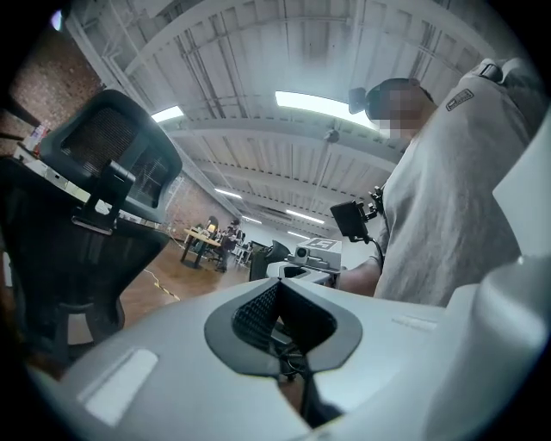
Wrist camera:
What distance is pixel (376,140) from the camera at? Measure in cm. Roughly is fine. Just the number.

148

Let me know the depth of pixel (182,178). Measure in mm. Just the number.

3286

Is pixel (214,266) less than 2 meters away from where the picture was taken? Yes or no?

no

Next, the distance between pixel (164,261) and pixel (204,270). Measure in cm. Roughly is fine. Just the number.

101

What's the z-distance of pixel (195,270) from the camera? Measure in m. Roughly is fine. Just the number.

2.54

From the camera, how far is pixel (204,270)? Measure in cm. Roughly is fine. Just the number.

288

